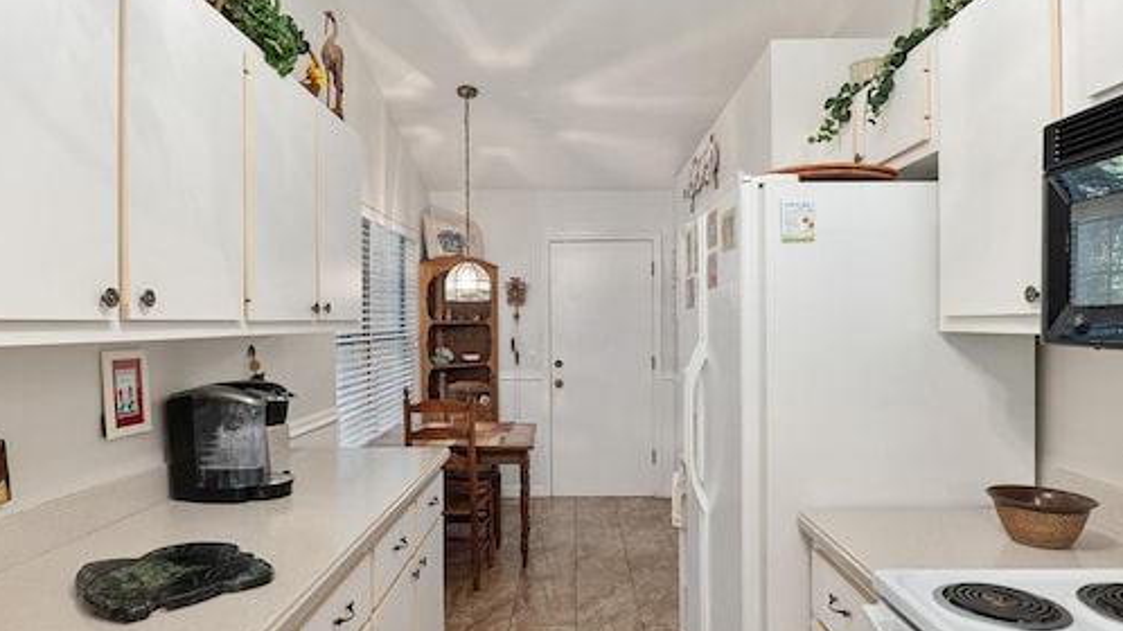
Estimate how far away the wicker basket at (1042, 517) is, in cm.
148.8
